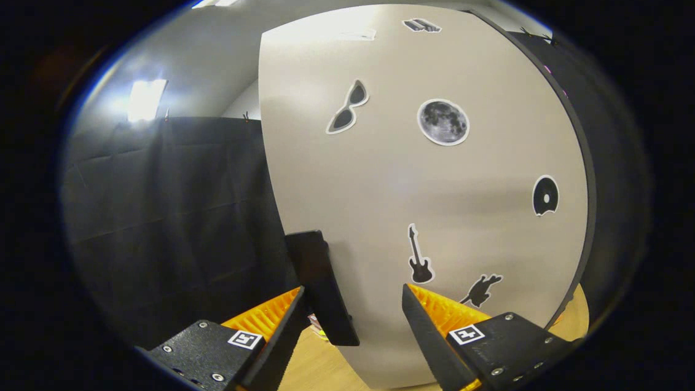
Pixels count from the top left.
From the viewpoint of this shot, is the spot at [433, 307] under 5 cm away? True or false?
false

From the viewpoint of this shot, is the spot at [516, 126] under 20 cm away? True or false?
true

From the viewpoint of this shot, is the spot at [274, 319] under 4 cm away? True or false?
false

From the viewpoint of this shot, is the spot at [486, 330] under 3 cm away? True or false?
false

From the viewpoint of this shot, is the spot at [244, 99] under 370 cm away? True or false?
true

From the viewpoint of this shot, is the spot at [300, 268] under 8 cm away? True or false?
false

